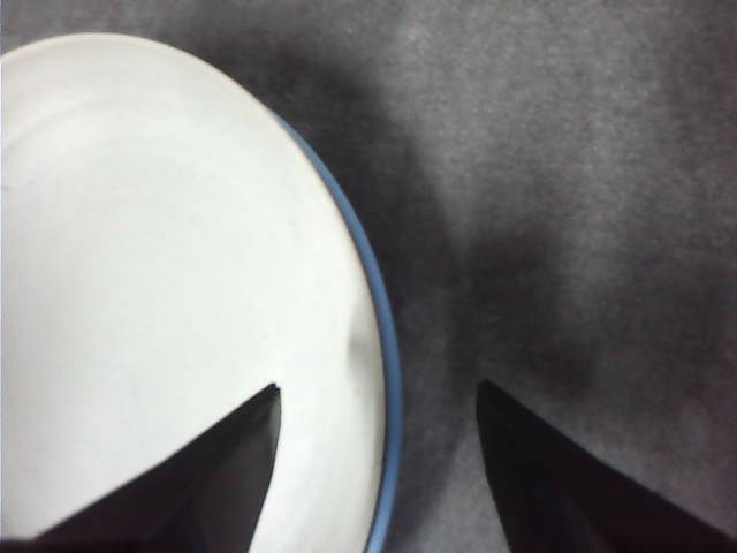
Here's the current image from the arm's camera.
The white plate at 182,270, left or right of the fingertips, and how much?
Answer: 65 mm left, approximately.
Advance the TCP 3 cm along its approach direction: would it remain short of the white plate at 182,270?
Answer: yes
